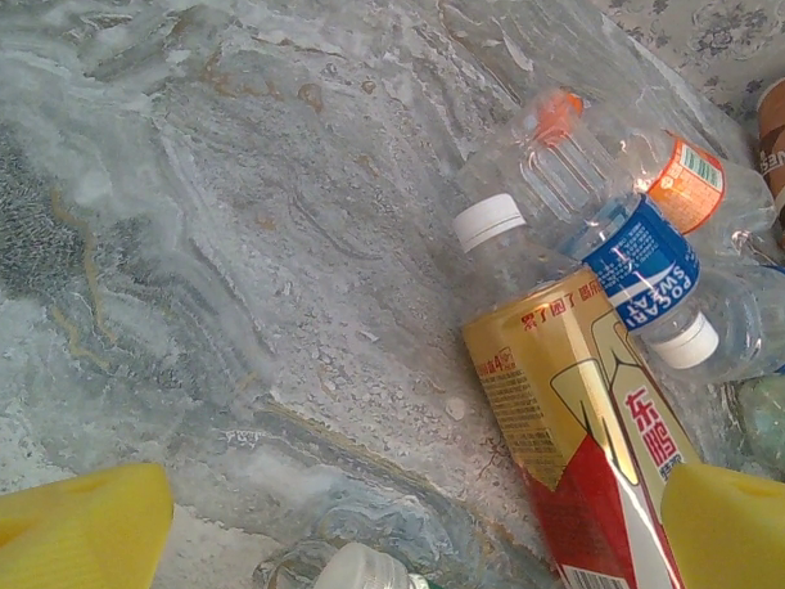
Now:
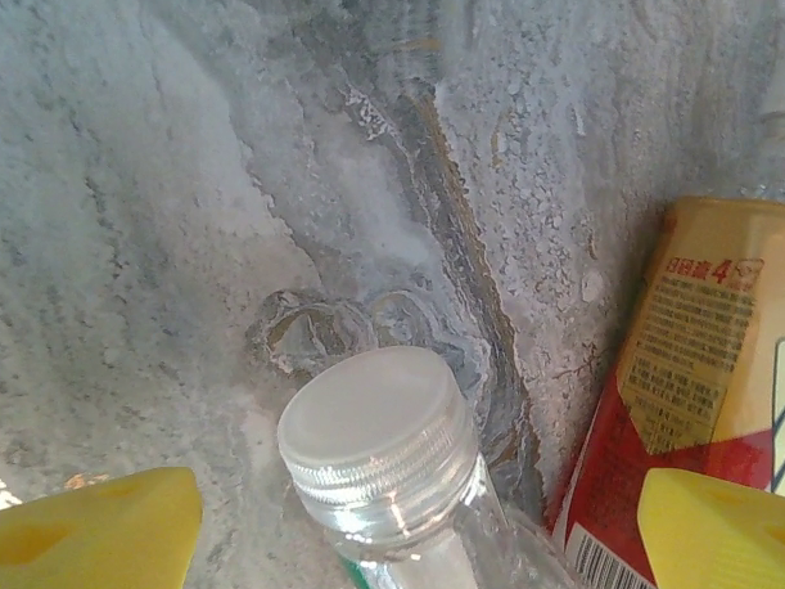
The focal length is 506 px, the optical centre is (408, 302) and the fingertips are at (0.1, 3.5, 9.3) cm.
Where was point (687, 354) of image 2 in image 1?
[521, 418]
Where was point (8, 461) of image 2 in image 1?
out of view
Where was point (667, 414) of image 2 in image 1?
[541, 461]
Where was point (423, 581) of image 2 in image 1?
out of view
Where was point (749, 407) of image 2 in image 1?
[566, 429]
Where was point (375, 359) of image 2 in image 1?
[328, 569]
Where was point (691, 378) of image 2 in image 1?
[533, 432]
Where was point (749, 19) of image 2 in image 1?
[431, 197]
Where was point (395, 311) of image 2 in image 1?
[335, 524]
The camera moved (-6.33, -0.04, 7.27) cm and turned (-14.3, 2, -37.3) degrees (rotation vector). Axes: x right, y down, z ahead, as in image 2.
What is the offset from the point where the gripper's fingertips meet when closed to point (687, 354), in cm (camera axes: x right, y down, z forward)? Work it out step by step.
Match in image 1: (521, 418)
Lens distortion: small
Without the rotation = (521, 418) rotated by (14.3, -2, 37.3) degrees = (449, 335)
Parallax in x = 449 - 687 = -238 px
Pixels from centre = 449 - 408 = 41 px
Depth = (focal length * move right - pixels from centre * move ahead) / parallax = (506 * (-6.33) - 41 * 7.27) / (-238) = (-3202.98 - 298.07) / (-238) = -3501.05 / (-238) = 14.7 cm
Right of the camera = (x - centre x) * depth / focal length = (687 - 408) * 14.7 / 506 = 8.1 cm
Down from the camera = (y - centre y) * depth / focal length = (354 - 302) * 14.7 / 506 = 1.5 cm
From the fingertips = (right, down, depth) - fingertips = (8.1, 1.5, 14.7) - (0.1, 3.5, 9.3) = (8.0, -2.0, 5.4) cm
Would closing now pinch that exact spot? no
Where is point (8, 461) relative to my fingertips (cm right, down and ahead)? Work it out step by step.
Match in image 1: out of view, so can't triangulate
Depth ~ 10.1 cm
Right of the camera = (x - centre x) * depth / focal length = (8 - 408) * 10.1 / 506 = -8.0 cm
Down from the camera = (y - centre y) * depth / focal length = (461 - 302) * 10.1 / 506 = 3.2 cm
From the fingertips = (right, down, depth) - fingertips = (-8.0, 3.2, 10.1) - (0.1, 3.5, 9.3) = (-8.1, -0.3, 0.8) cm
Would closing now pinch that exact spot? no
